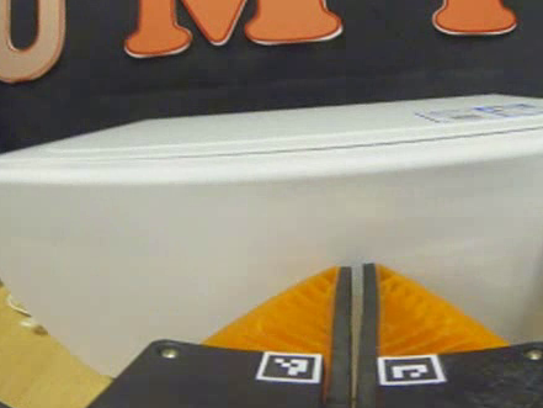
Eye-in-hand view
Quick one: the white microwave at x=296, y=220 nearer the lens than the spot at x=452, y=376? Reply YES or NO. NO
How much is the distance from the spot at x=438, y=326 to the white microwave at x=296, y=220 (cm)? A string stretched from the spot at x=438, y=326 to the white microwave at x=296, y=220 would measure 6 cm.
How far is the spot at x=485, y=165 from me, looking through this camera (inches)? From the lens, the spot at x=485, y=165 is about 4 in away.
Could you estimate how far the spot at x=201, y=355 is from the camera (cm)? In camera coordinates, the spot at x=201, y=355 has a depth of 9 cm.
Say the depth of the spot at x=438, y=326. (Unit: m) The distance between the lens and the spot at x=438, y=326 is 0.10 m.
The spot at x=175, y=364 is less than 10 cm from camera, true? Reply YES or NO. YES
